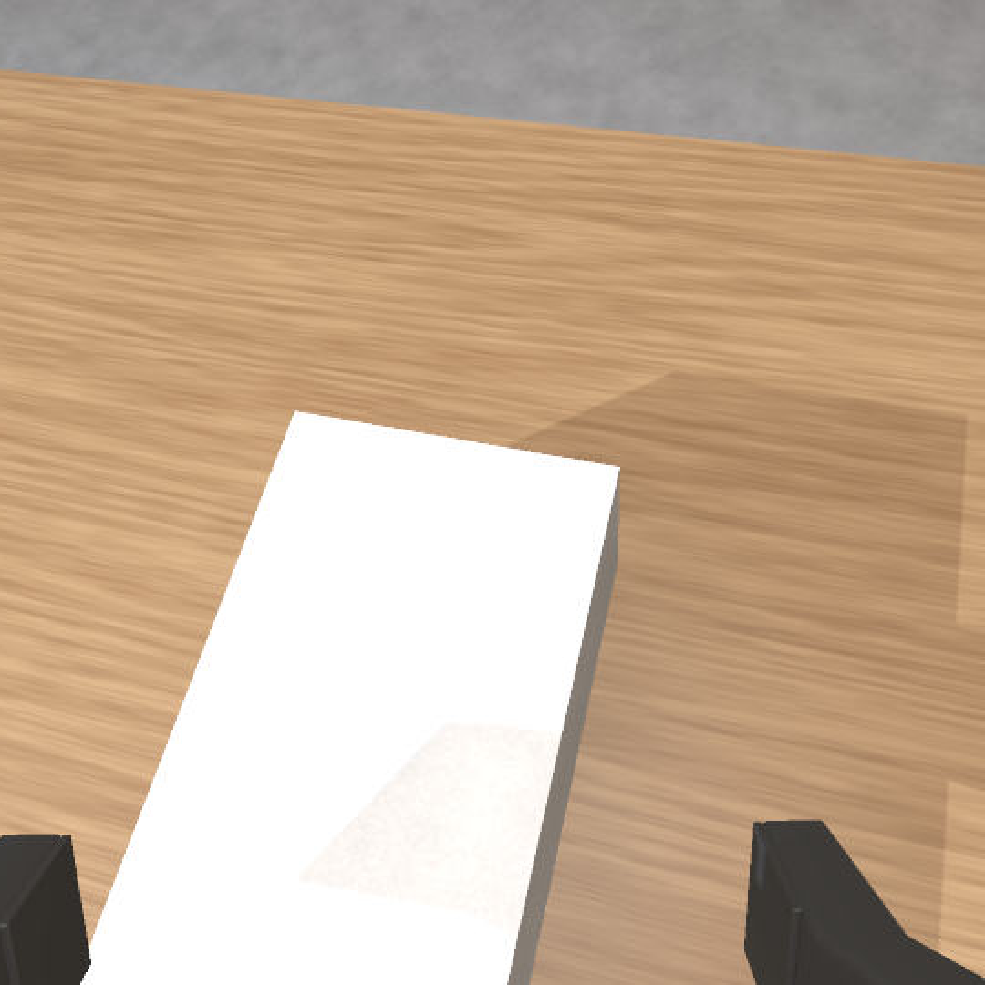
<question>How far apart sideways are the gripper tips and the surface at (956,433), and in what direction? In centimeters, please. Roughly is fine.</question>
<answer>11 centimeters right, roughly.</answer>
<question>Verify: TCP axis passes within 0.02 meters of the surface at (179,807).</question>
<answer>No</answer>
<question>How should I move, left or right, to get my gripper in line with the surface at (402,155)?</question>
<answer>Confirmed: left.</answer>
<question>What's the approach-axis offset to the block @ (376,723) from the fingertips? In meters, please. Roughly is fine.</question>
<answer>0.03 meters in the pointing direction.</answer>
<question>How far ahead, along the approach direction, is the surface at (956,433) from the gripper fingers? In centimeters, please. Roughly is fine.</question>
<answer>Roughly 10 centimeters.</answer>
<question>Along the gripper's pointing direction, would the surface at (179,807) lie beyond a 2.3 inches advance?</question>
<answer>No</answer>
